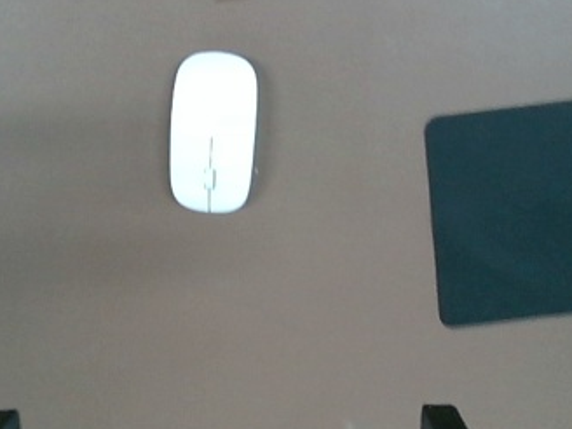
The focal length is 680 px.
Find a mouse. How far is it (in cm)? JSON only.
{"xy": [213, 126], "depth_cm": 46.5}
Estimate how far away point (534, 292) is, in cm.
50.5
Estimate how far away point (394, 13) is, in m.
0.467
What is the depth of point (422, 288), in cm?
50.5
